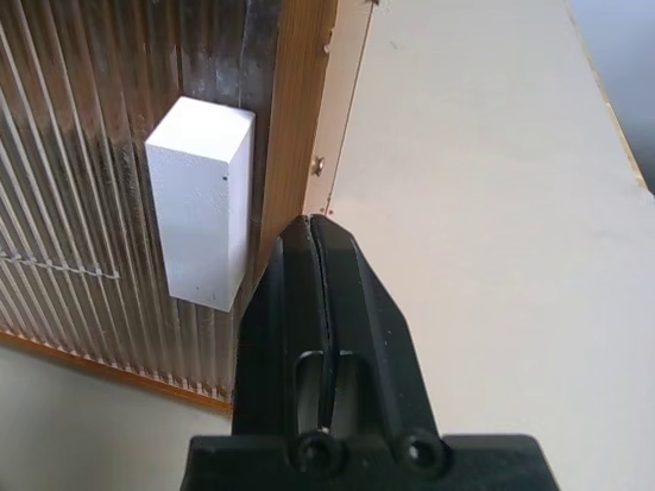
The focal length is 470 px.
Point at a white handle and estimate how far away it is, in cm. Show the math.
Location: (197, 202)
Edge pixels: (153, 202), (250, 206)
Size in pixels = √((250 − 153)² + (206 − 202)²) = 97 px
Actual size ≈ 2.0 cm
Depth = focal length × actual size / size in pixels = 470 × 2.0 / 97 = 9.7 cm
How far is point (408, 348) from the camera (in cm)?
7.1
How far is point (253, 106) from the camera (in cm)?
9.0
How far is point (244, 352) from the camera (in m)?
0.07
